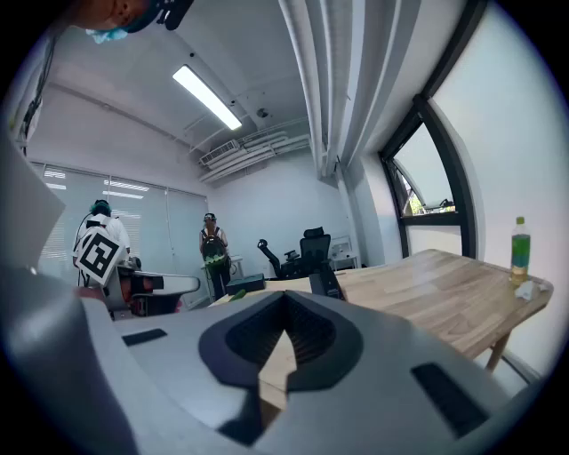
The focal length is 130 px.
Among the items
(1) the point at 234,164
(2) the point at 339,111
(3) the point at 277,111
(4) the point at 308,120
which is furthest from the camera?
(1) the point at 234,164

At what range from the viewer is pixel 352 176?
1926 millimetres

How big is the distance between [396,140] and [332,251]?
1871mm

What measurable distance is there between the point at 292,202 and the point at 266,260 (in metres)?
1.35

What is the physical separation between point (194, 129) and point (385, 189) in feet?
10.98

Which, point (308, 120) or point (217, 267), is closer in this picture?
point (217, 267)

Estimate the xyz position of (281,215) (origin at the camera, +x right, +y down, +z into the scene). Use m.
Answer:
(-0.055, -0.216, 2.712)

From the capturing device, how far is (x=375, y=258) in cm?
161.8

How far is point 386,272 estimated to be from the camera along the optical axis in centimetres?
56.7

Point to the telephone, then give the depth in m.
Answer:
[325, 281], 0.524 m

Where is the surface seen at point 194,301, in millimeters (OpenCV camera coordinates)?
(-1773, 1496, 2155)

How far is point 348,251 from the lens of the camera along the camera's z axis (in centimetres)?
214.1

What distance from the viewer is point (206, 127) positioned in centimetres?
205.1

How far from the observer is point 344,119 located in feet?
3.41

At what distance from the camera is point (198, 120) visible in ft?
5.90

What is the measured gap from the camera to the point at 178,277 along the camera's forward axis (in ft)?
0.51

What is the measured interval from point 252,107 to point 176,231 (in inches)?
100.62

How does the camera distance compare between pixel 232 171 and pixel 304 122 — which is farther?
pixel 232 171
